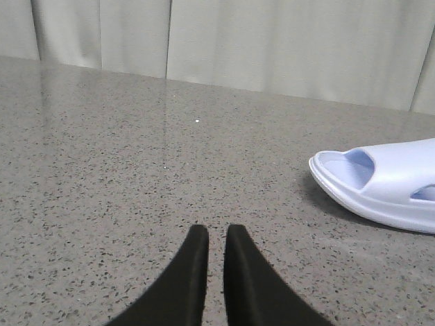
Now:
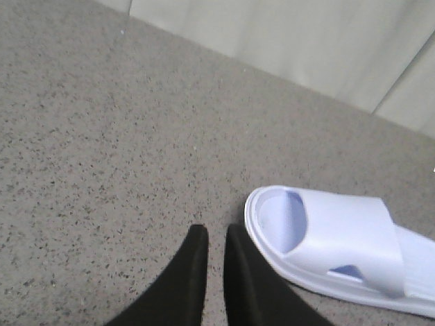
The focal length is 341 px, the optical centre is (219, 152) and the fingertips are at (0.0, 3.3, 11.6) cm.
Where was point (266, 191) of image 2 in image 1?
[326, 153]
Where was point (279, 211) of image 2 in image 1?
[344, 169]
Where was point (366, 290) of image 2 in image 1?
out of view
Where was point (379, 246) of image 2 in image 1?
out of view
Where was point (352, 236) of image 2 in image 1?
[424, 162]
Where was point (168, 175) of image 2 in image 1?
[231, 164]
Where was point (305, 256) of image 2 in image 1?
[382, 186]
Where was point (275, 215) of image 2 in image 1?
[340, 171]
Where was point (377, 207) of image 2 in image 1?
out of view
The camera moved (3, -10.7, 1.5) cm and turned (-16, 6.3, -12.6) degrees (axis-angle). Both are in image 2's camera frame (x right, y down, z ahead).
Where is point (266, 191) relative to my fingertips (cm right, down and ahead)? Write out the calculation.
In image 1: (326, 153)
Lens distortion: small
With the camera's turn undone = (326, 153) rotated by (16, -6.3, 12.6) degrees = (296, 77)
Parallax in y = 77 - 191 = -114 px
Pixels from centre = 77 - 152 = -75 px
Depth = (focal length × move down - pixels from centre × move ahead) / parallax = (341 × (-10.7) - (-75) × 1.5) / (-114) = (-3648.7 - (-112.5)) / (-114) = -3536.2 / (-114) = 31.0 cm
Right of the camera = (x - centre x) × depth / focal length = (266 - 219) × 31.0 / 341 = 4.3 cm
Down from the camera = (y - centre y) × depth / focal length = (191 - 152) × 31.0 / 341 = 3.5 cm
From the fingertips = (right, down, depth) - fingertips = (4.3, 3.5, 31.0) - (0.0, 3.3, 11.6) = (4.3, 0.2, 19.4) cm
Would the fingertips close on that exact spot? no
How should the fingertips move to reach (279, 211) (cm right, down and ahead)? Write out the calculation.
In image 1: (344, 169)
Lens distortion: small
With the camera's turn undone = (344, 169) rotated by (16, -6.3, 12.6) degrees = (308, 97)
Parallax in y = 97 - 211 = -114 px
Pixels from centre = 97 - 152 = -55 px
Depth = (focal length × move down - pixels from centre × move ahead) / parallax = (341 × (-10.7) - (-55) × 1.5) / (-114) = (-3648.7 - (-82.5)) / (-114) = -3566.2 / (-114) = 31.3 cm
Right of the camera = (x - centre x) × depth / focal length = (279 - 219) × 31.3 / 341 = 5.5 cm
Down from the camera = (y - centre y) × depth / focal length = (211 - 152) × 31.3 / 341 = 5.4 cm
From the fingertips = (right, down, depth) - fingertips = (5.5, 5.4, 31.3) - (0.0, 3.3, 11.6) = (5.5, 2.1, 19.7) cm
Would the fingertips close on that exact spot? no
